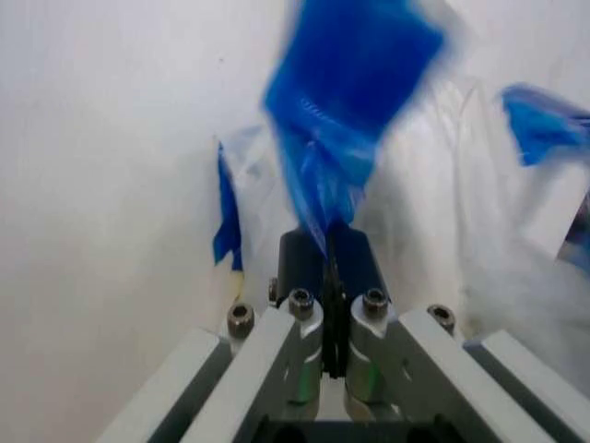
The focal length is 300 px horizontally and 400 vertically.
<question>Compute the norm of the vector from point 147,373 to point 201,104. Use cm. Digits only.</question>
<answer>25.9</answer>
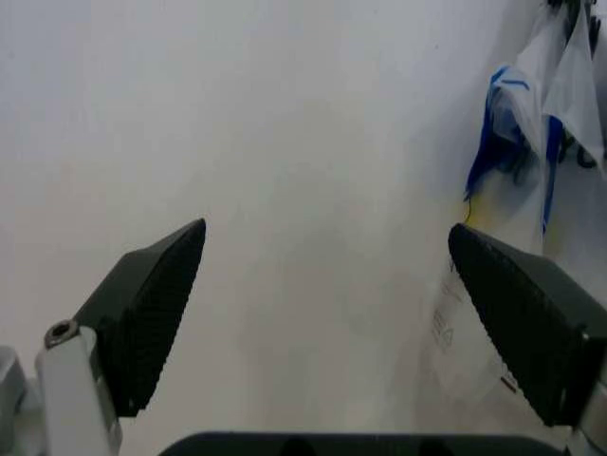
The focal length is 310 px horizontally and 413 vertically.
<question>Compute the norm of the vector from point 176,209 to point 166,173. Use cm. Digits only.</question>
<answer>4.0</answer>
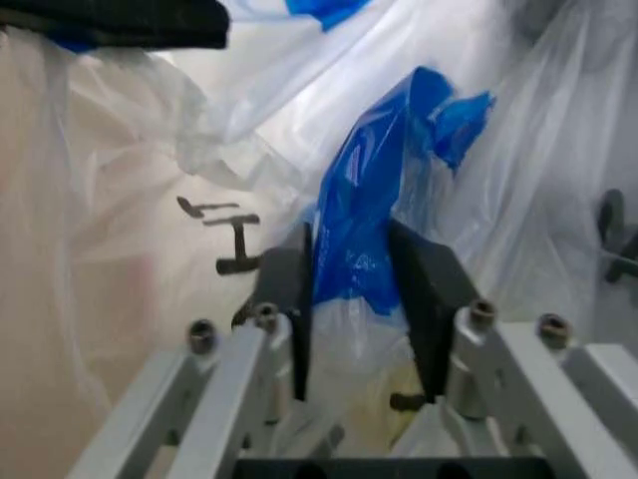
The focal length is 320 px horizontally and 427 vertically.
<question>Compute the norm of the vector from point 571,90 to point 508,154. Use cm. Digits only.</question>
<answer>3.7</answer>
